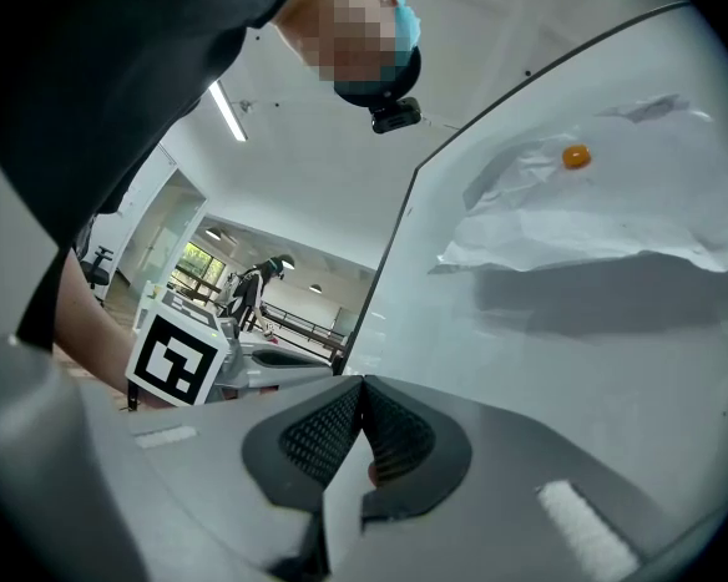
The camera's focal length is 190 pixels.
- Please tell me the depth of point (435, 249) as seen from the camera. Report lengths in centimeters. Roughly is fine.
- It's about 26 cm away.
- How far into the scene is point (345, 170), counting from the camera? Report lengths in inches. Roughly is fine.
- Estimated at 107 in.
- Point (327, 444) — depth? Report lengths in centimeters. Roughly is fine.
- Roughly 7 cm.
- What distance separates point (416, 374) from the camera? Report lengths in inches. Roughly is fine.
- Approximately 8 in.
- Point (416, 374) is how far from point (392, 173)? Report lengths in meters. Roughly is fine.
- The distance is about 3.04 m.
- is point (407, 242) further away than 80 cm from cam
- No.
